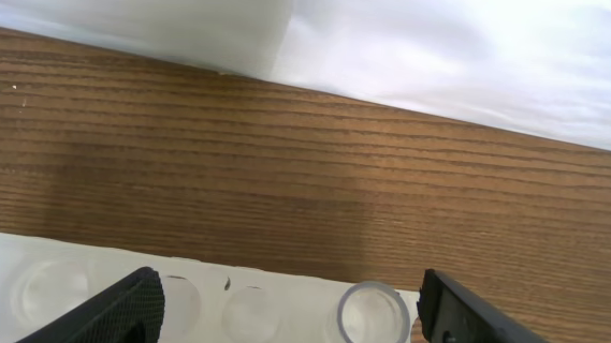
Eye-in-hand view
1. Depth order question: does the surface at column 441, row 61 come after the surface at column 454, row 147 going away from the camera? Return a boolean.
False
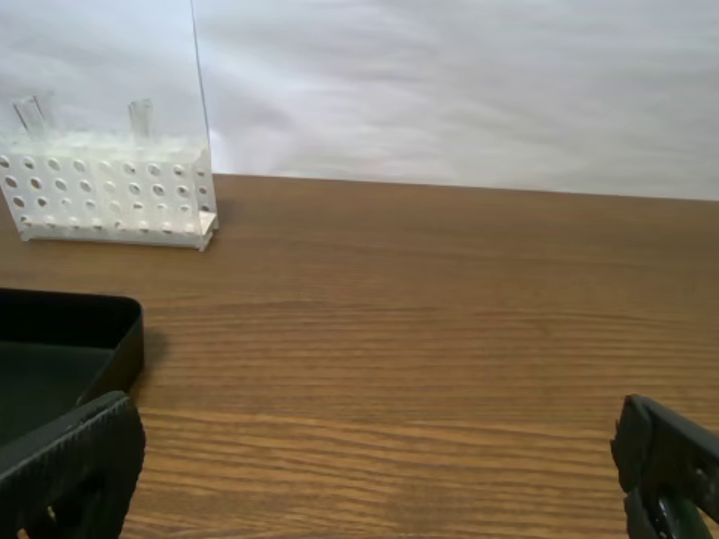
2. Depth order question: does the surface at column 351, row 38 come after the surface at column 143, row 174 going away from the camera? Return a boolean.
True
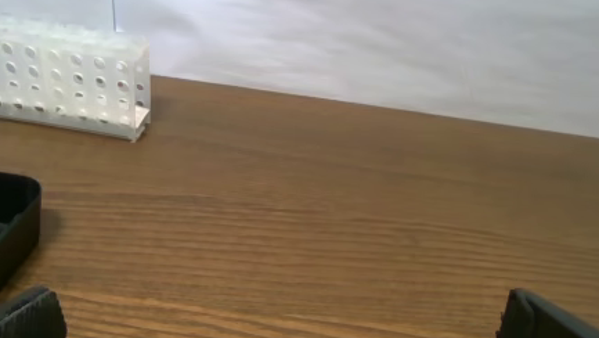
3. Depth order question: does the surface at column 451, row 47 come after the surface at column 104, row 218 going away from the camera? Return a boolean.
True
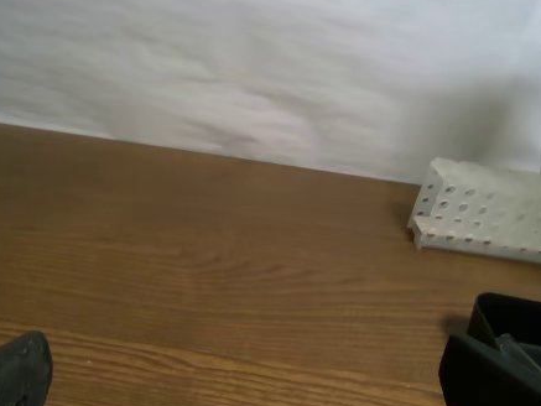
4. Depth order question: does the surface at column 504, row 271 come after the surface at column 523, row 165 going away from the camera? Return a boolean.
False
